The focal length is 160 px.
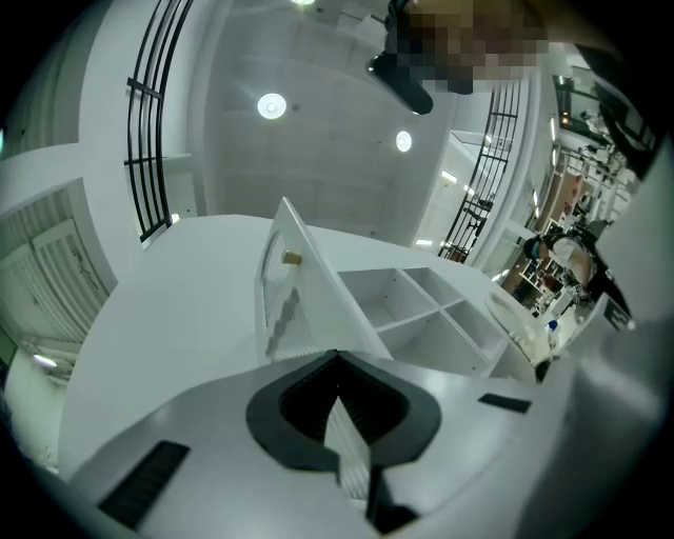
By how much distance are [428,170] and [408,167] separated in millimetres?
644

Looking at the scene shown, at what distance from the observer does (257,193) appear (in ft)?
12.535

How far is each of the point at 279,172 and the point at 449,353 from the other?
4.772m

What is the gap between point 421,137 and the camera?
365.1 cm

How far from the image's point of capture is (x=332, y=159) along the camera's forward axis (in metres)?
3.929

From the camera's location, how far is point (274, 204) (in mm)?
4201

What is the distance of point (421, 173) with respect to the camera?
4251 mm

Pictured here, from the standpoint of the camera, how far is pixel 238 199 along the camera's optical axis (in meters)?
3.698

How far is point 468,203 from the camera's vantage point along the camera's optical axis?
13.063 feet

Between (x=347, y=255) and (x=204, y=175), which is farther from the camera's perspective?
(x=204, y=175)

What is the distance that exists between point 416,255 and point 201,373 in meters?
2.161

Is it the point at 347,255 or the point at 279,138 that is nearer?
the point at 347,255

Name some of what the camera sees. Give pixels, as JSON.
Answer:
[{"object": "brass knob", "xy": [293, 258]}]

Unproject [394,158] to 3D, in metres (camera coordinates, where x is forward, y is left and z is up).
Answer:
(4.278, -1.840, 3.577)

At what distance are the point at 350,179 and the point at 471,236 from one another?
4.164m

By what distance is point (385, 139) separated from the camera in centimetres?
384.1

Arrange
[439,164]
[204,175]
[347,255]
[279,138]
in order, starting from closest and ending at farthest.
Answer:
[347,255]
[204,175]
[279,138]
[439,164]

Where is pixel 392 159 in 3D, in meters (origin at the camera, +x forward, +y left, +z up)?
(4.288, -1.767, 3.533)
